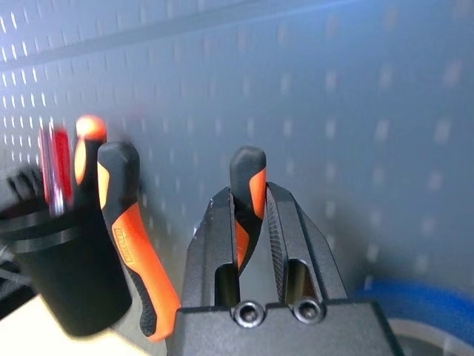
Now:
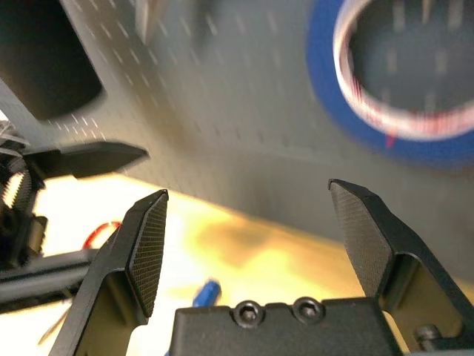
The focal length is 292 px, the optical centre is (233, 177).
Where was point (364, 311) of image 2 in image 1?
on the gripper
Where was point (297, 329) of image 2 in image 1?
on the gripper
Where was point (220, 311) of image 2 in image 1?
on the gripper
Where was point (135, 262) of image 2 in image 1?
on the gripper
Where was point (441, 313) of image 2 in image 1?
on the gripper
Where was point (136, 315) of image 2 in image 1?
on the gripper
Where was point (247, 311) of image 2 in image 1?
on the gripper
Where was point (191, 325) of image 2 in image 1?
on the gripper
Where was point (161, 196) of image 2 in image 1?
on the gripper
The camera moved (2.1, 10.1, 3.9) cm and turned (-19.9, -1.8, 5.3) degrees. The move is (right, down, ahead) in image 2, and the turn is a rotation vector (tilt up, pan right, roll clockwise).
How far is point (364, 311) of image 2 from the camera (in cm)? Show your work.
In image 1: it moves with the camera, so can't triangulate
Estimated depth ~ 6.6 cm
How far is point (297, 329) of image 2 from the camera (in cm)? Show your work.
In image 1: it moves with the camera, so can't triangulate
Estimated depth ~ 6.1 cm
